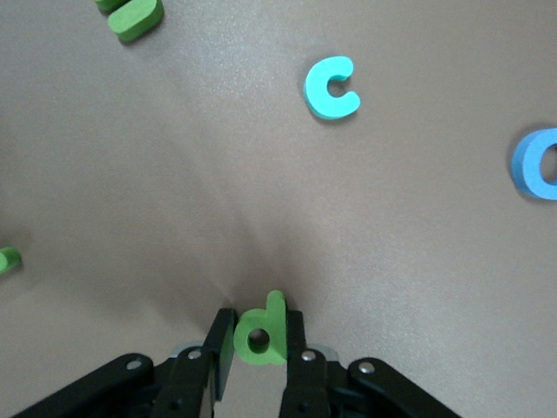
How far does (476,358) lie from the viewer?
16.5cm

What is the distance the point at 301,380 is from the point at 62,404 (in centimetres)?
6.6

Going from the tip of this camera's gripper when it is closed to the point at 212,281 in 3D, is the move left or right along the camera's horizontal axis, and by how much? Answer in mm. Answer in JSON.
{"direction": "left", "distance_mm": 21}

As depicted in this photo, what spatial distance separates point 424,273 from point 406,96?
82 millimetres

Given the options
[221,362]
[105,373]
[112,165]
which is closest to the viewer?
[105,373]

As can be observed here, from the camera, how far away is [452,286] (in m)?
0.160

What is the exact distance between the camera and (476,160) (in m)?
0.154

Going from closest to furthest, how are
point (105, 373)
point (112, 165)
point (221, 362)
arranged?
point (105, 373) → point (221, 362) → point (112, 165)

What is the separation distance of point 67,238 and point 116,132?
53mm

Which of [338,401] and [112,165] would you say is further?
[112,165]

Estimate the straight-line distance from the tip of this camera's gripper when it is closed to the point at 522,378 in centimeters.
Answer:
13.3

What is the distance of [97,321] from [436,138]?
0.178 m

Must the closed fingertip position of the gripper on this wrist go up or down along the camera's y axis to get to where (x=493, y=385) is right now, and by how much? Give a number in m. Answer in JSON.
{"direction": "down", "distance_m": 0.024}

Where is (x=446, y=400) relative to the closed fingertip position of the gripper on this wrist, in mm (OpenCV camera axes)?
(93, 31, 3)

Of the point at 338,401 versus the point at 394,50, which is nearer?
the point at 338,401

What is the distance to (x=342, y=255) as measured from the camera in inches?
6.17

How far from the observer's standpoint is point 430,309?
16.1 centimetres

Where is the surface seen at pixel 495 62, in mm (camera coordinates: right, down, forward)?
(96, -67, 149)

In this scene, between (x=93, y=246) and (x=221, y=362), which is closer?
(x=221, y=362)

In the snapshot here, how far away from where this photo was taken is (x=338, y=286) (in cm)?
15.8

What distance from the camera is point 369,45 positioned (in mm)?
147

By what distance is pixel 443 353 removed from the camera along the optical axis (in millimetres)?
164

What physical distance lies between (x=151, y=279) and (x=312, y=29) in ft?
0.435

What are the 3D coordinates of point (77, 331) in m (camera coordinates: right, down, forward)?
(-0.095, 0.055, 0.156)

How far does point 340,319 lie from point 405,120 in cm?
9.6

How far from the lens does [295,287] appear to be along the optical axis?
0.158m

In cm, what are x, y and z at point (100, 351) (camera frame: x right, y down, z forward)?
(-8.5, 6.5, 15.8)
